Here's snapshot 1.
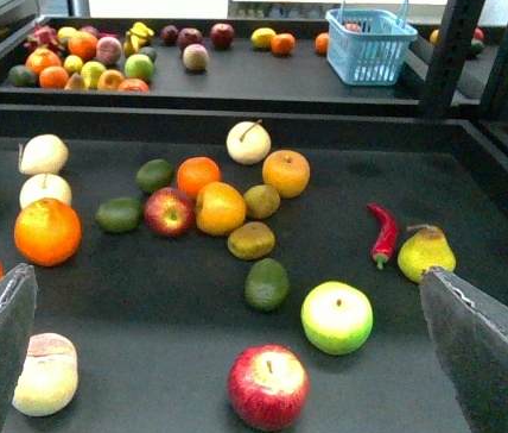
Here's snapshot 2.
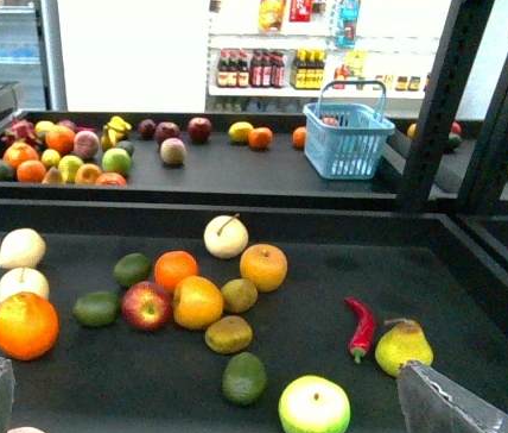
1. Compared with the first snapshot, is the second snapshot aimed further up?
yes
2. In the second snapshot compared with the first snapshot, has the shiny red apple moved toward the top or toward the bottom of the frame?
toward the bottom
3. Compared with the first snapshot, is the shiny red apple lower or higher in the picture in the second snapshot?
lower
